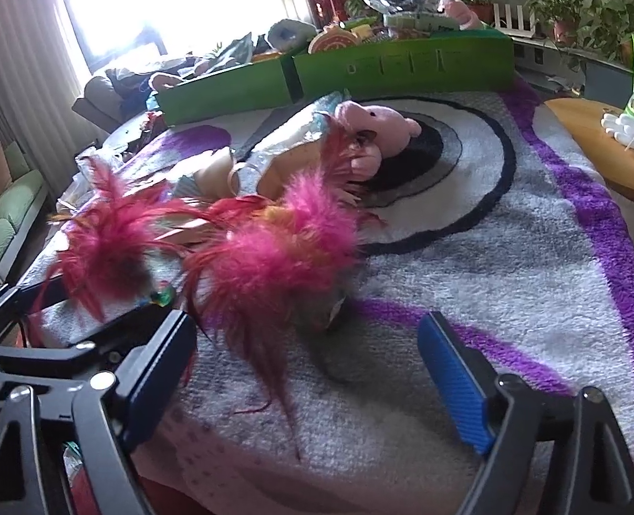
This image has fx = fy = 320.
Who's farther from the camera here, the spot at pixel (x=374, y=275) or the spot at pixel (x=421, y=493)?
the spot at pixel (x=374, y=275)
What distance is the spot at pixel (x=391, y=301) from the camera at? No need to be exact.
0.15 m
Along the camera's viewing axis, how much farther is the spot at pixel (x=273, y=2) than the spot at pixel (x=253, y=377)? No need to be exact.
1.96 m
Distance from camera: which is greater, the spot at pixel (x=86, y=101) or the spot at pixel (x=319, y=20)?
the spot at pixel (x=319, y=20)
I'd like to know the distance between the spot at pixel (x=374, y=275) and the spot at pixel (x=319, y=20). No need to be exact.
2.81 m
how far apart the spot at pixel (x=253, y=377) and the spot at pixel (x=273, y=2)
No need to be exact.
2.96 m
